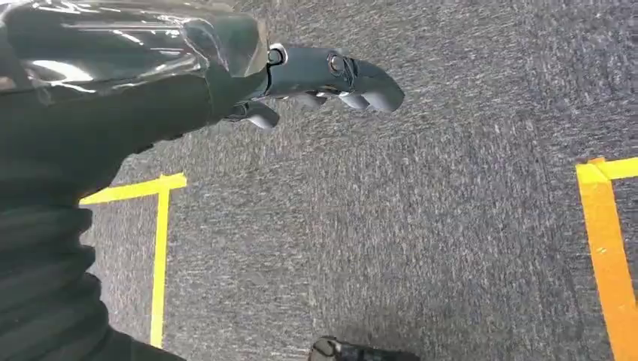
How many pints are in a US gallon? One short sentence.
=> There are eight US pints in a US gallon.
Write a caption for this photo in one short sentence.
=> A dark robotic hand reaches over a grey carpet marked with yellow and orange tape.
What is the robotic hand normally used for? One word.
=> Grasping
How far away from the viewer does the grey carpet at pixel (x=421, y=241) sit in mm? Return JSON.
=> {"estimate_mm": 559}
In this image, which is closer: the point at (x=368, y=181) or the point at (x=504, y=334)? Return JSON.
=> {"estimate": "point at (x=504, y=334)"}
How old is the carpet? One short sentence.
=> I can't tell the carpet's age from the photo.
